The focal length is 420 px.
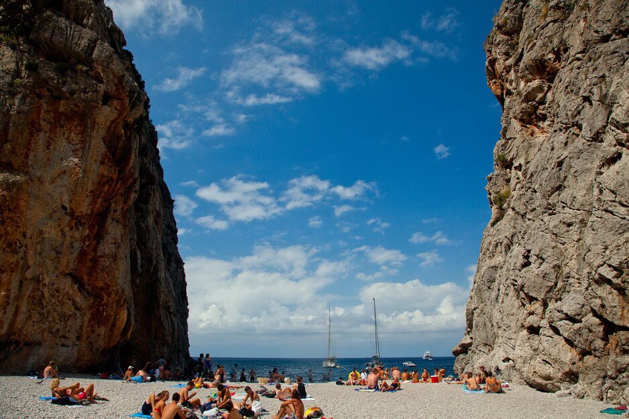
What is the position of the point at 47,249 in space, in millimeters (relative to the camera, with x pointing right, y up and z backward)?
(-14748, -2221, -22984)

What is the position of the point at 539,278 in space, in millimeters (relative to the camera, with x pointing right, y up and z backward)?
(12374, -3799, -22906)

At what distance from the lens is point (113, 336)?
1049 inches

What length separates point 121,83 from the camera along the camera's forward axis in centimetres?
2662

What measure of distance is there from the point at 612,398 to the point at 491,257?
1621 centimetres

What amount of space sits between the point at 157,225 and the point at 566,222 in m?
33.9

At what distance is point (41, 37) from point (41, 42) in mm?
270

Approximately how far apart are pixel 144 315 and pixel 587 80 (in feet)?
116

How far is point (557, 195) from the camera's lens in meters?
23.0

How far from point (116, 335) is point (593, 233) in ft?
90.8

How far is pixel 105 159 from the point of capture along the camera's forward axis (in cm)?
2591

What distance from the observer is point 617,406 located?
51.4ft

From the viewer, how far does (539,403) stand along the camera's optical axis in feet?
58.2

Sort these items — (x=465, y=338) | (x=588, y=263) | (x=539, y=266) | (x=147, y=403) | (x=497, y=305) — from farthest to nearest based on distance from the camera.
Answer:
1. (x=465, y=338)
2. (x=497, y=305)
3. (x=539, y=266)
4. (x=588, y=263)
5. (x=147, y=403)

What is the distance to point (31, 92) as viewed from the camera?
2369 cm

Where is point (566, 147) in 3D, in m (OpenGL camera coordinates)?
(14.05, 3.43, -23.17)

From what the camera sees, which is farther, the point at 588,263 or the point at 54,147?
the point at 54,147

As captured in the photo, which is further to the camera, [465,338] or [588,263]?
[465,338]

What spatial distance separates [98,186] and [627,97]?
28308 mm

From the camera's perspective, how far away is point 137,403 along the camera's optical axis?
52.8 ft

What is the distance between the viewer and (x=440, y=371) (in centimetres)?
3388

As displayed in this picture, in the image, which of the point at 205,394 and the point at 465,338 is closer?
the point at 205,394

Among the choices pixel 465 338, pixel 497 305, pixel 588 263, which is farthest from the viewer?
pixel 465 338
